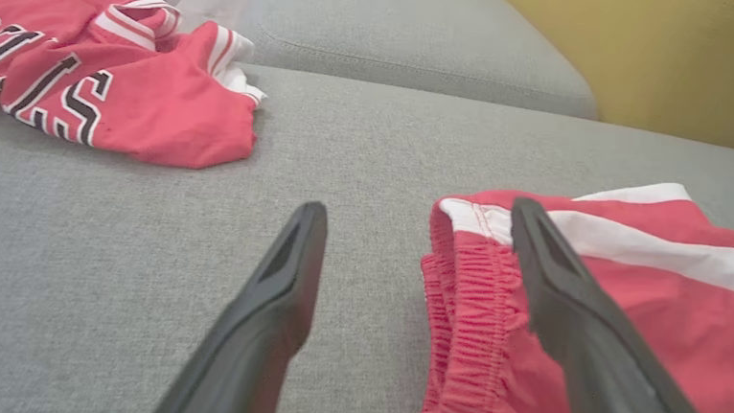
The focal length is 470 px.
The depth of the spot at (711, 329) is 20.9 centimetres.
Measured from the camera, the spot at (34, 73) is 28.1 centimetres away.
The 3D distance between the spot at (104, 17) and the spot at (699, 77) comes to 72.3 centimetres.
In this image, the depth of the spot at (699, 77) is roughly 61.5 centimetres.
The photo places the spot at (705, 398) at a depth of 18.8 centimetres.
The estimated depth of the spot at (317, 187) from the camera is 29.7 centimetres.
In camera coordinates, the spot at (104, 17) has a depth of 33.0 centimetres.
